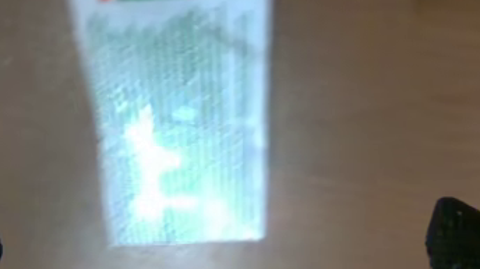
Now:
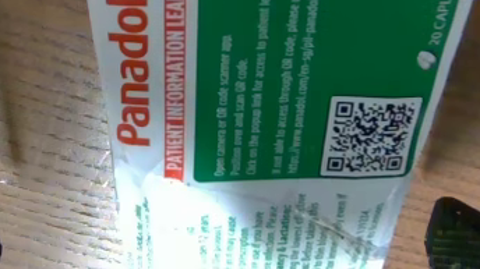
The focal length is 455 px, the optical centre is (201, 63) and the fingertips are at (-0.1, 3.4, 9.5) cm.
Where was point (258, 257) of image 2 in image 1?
[168, 58]
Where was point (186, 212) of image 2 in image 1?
[116, 25]
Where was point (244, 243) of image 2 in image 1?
[156, 47]
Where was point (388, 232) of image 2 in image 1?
[259, 37]
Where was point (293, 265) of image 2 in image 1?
[193, 65]
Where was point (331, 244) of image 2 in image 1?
[216, 47]
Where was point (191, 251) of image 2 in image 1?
[122, 55]
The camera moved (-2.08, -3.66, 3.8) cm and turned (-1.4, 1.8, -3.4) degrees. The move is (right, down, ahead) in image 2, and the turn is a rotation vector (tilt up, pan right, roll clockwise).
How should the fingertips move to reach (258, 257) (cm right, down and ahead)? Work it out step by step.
Match in image 1: (168, 58)
Lens distortion: small
With the camera's turn undone = (168, 58) rotated by (1.4, -1.8, 3.4) degrees = (154, 44)
Disparity in y = 44 - 257 = -213 px
Pixels from centre = 44 - 63 = -19 px
Depth = (focal length · move down - pixels from centre · move ahead) / disparity = (455 · (-3.66) - (-19) · 3.8) / (-213) = (-1665.3 - (-72.2)) / (-213) = -1593.1 / (-213) = 7.5 cm
Right of the camera = (x - centre x) · depth / focal length = (258 - 201) · 7.5 / 455 = 0.9 cm
Down from the camera = (y - centre y) · depth / focal length = (257 - 63) · 7.5 / 455 = 3.2 cm
Offset = (right, down, depth) - fingertips = (0.9, 3.2, 7.5) - (-0.1, 3.4, 9.5) = (1.0, -0.2, -2.0) cm
Between the fingers? maybe
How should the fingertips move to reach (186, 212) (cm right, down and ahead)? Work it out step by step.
Match in image 1: (116, 25)
Lens distortion: small
With the camera's turn undone = (116, 25) rotated by (1.4, -1.8, 3.4) degrees = (104, 8)
Disparity in y = 8 - 212 = -204 px
Pixels from centre = 8 - 63 = -55 px
Depth = (focal length · move down - pixels from centre · move ahead) / disparity = (455 · (-3.66) - (-55) · 3.8) / (-204) = (-1665.3 - (-209)) / (-204) = -1456.3 / (-204) = 7.1 cm
Right of the camera = (x - centre x) · depth / focal length = (186 - 201) · 7.1 / 455 = -0.2 cm
Down from the camera = (y - centre y) · depth / focal length = (212 - 63) · 7.1 / 455 = 2.3 cm
Offset = (right, down, depth) - fingertips = (-0.2, 2.3, 7.1) - (-0.1, 3.4, 9.5) = (-0.1, -1.1, -2.4) cm
Between the fingers? no
